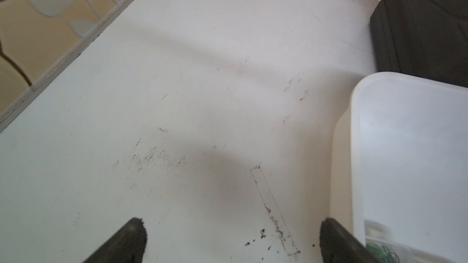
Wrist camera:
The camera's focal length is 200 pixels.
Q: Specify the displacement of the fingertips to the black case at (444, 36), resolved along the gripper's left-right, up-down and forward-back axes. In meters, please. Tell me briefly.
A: Move the gripper 0.256 meters to the right, 0.064 meters up and 0.193 meters forward.
